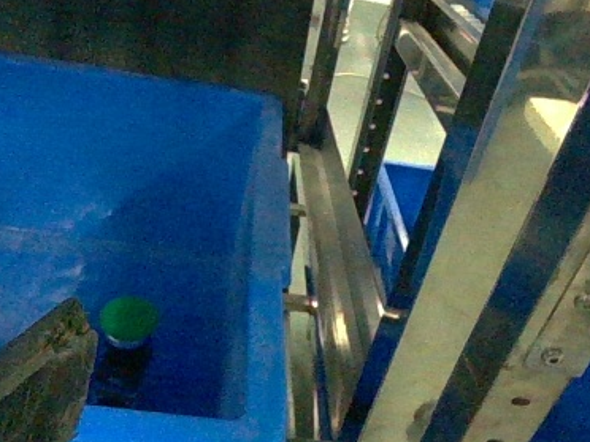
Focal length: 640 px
the green cap at (129, 319) width, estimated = 3.6 cm
camera depth of the green cap at (129, 319) = 41.1 cm
